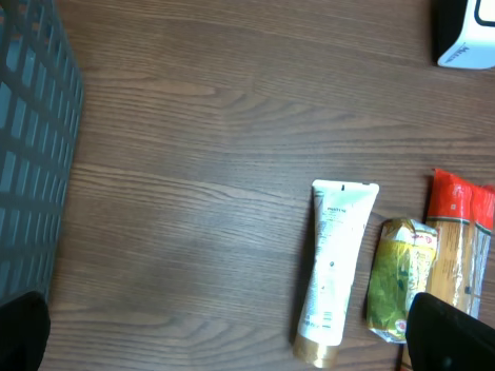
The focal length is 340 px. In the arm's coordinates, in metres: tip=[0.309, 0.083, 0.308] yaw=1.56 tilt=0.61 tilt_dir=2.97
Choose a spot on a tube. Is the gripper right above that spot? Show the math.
Tube: at (343, 198)
Going straight down, the gripper lands at: (192, 256)
Gap right in the picture ~ 0.172 m
Gap up in the picture ~ 0.069 m
Picture right, in the arm's axes = (cos(yaw), sin(yaw)) = (cos(1.56), sin(1.56)) = (0.011, 1.000)
Picture up, in the arm's axes = (-sin(yaw), cos(yaw)) = (-1.000, 0.011)
Move = gap right * picture right + gap up * picture up = 0.172 * (0.011, 1.000) + 0.069 * (-1.000, 0.011) = (-0.067, 0.173) m
New position = tip + move = (0.309, 0.083) + (-0.067, 0.173) = (0.242, 0.256) m
Distance to move = sqrt((-0.067)**2 + 0.173**2) = 0.186 m
Lined up (within 0.02 m)? 0.186 >= 0.02, so no
